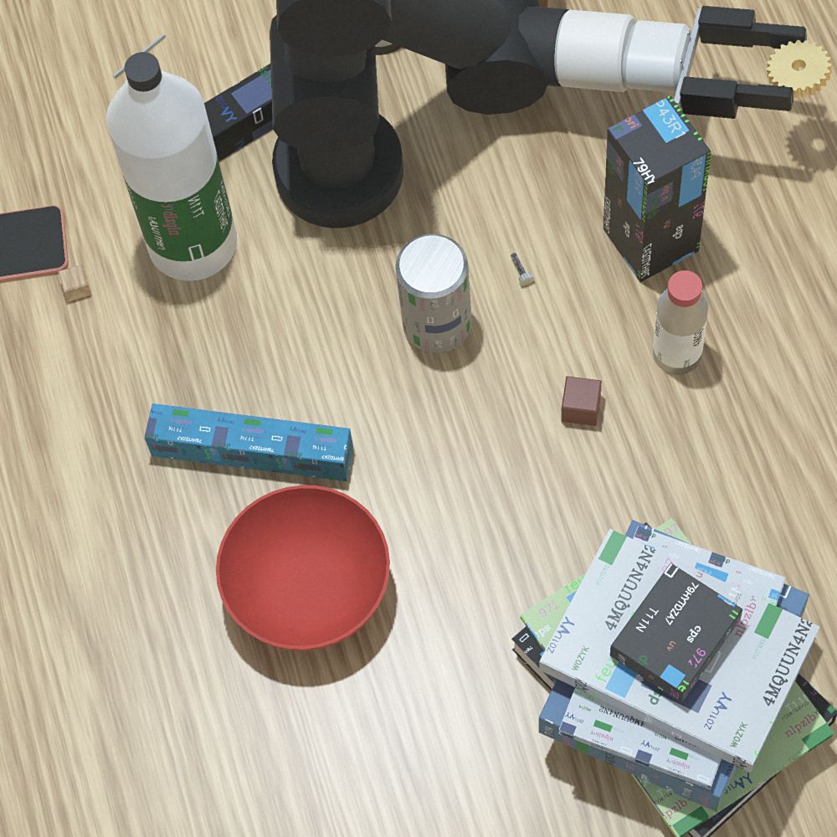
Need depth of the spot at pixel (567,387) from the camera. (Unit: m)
approx. 2.16 m
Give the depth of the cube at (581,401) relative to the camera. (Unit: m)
approx. 2.16 m
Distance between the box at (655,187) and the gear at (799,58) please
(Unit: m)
approx. 0.22 m
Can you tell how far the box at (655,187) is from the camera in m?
approx. 2.08 m
